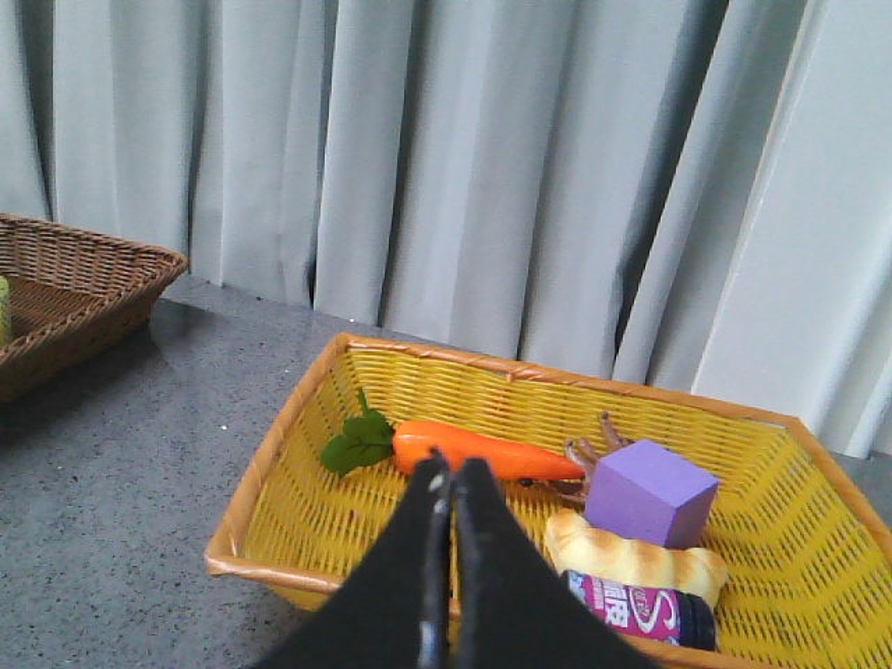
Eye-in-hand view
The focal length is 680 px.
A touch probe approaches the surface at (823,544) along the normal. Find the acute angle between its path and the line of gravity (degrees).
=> 73
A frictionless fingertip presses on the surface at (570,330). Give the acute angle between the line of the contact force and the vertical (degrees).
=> 87
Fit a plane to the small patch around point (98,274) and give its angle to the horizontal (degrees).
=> 75
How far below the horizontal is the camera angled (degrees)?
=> 24
